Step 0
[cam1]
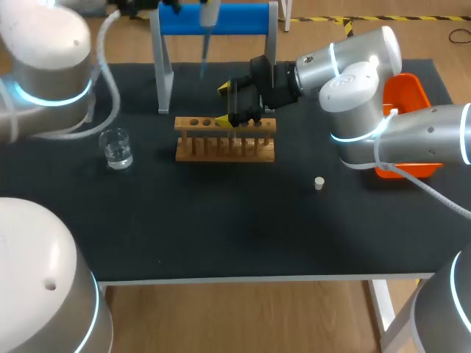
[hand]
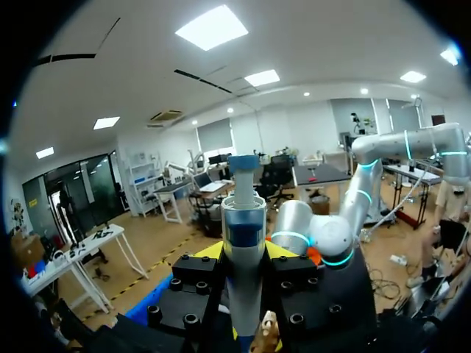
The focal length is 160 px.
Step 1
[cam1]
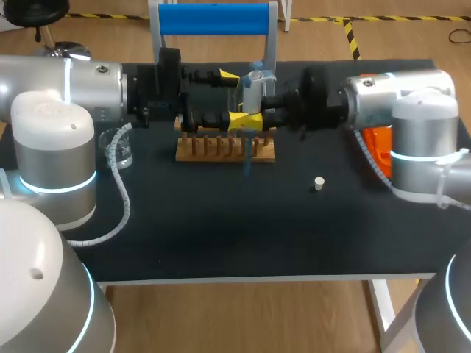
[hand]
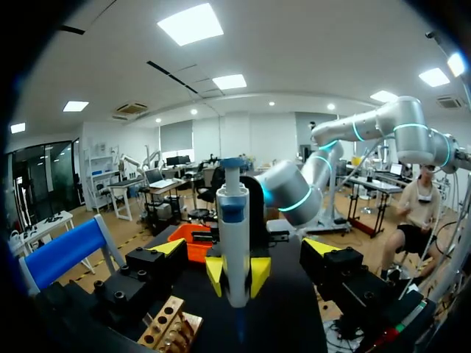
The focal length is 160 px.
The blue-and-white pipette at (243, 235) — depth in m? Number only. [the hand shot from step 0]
0.09
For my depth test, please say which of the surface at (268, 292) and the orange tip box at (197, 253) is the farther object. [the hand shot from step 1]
orange tip box at (197, 253)
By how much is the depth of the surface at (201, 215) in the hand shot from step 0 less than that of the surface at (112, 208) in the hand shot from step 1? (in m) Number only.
0.74
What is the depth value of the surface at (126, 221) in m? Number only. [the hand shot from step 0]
3.52
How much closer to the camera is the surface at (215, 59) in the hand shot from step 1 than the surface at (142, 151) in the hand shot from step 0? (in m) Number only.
2.27
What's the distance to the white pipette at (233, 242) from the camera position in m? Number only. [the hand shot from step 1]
0.12
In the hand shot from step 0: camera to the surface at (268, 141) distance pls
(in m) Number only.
5.14
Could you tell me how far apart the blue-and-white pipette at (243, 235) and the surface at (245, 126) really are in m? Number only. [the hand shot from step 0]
5.71
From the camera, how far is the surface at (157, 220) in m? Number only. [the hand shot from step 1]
2.14
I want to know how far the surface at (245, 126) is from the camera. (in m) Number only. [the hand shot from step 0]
5.40
